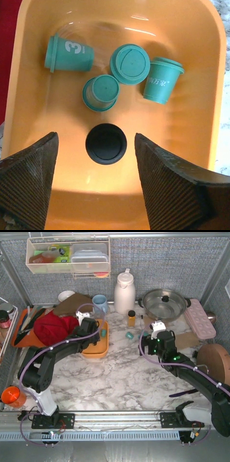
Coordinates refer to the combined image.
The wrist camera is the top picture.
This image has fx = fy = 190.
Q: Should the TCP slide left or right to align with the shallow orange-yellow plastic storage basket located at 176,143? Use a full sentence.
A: Relative to the end effector, the shallow orange-yellow plastic storage basket located at 176,143 falls on the right.
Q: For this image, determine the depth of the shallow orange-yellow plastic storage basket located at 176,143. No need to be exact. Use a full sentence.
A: From the lens, the shallow orange-yellow plastic storage basket located at 176,143 is about 19 cm away.
